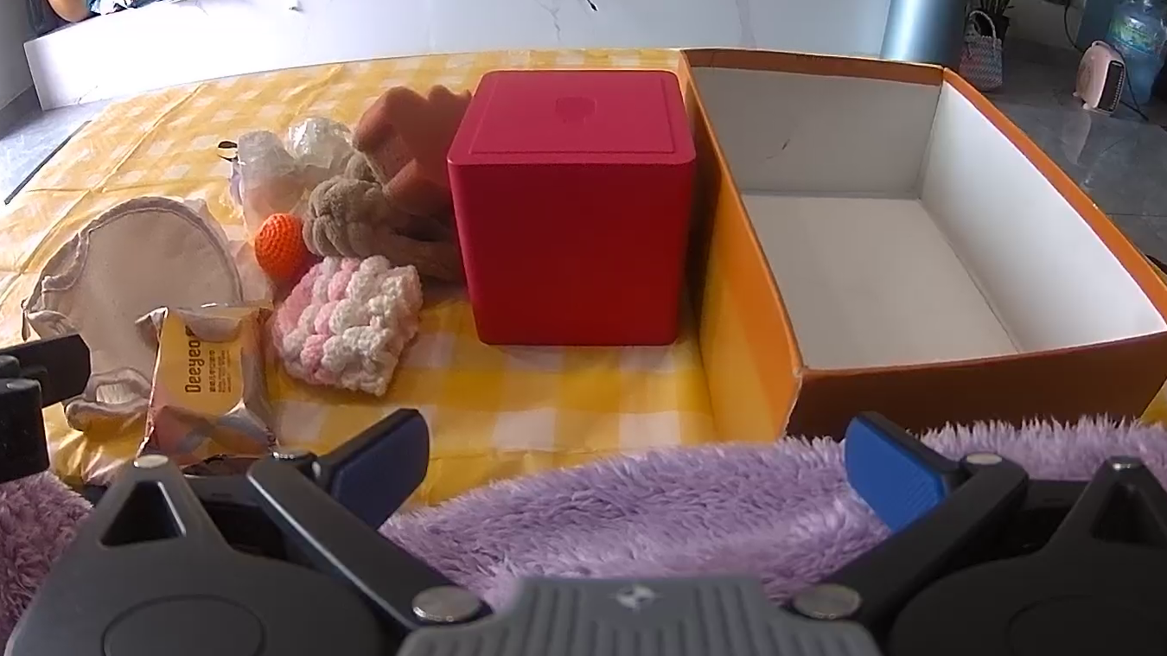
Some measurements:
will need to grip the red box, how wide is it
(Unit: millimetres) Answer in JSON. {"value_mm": 113}
